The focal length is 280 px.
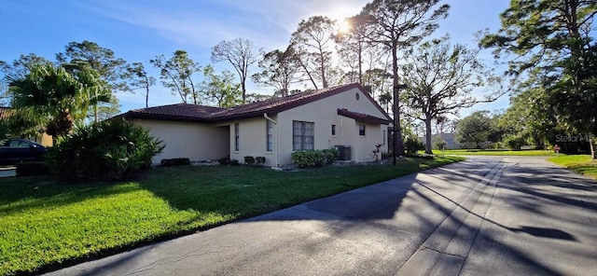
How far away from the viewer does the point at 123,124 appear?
9.68m

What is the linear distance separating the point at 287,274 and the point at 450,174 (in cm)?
1093

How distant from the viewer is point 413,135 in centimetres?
3067

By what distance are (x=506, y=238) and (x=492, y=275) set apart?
1.56m

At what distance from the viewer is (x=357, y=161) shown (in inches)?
627

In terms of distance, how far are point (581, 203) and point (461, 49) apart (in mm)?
25181

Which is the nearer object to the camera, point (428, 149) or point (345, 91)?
point (345, 91)

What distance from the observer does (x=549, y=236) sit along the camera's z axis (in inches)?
169

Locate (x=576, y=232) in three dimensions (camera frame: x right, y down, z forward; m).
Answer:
(4.41, 1.50, 4.44)

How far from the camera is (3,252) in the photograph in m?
3.50

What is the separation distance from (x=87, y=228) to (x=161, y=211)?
4.00 ft

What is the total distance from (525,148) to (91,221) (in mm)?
55710

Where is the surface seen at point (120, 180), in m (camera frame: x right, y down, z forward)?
(-5.78, 1.38, 9.10)

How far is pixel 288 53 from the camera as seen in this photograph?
3036cm

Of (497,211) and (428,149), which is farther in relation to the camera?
(428,149)

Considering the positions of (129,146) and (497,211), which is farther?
(129,146)

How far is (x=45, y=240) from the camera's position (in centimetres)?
390

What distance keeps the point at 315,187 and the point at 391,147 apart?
58.8 feet

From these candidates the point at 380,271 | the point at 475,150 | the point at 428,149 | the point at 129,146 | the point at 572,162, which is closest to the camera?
the point at 380,271

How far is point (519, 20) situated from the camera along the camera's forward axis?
18.2 meters

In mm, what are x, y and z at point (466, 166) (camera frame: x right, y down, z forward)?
(9574, 1618, 15922)

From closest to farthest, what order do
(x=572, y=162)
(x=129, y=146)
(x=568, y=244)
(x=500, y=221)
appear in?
(x=568, y=244)
(x=500, y=221)
(x=129, y=146)
(x=572, y=162)

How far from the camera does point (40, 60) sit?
96.6 feet
